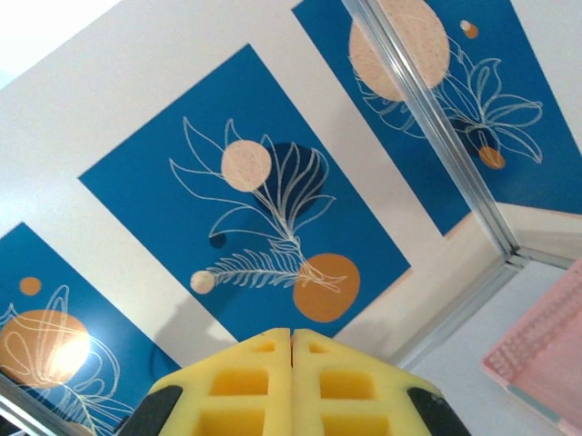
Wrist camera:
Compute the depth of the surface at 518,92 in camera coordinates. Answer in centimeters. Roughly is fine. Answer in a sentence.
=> The depth is 58 centimeters.
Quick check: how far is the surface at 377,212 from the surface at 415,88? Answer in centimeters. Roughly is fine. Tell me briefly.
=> About 28 centimeters, straight-line.
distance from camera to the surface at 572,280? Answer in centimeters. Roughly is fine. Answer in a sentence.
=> I'd say 63 centimeters.
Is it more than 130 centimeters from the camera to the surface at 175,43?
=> No
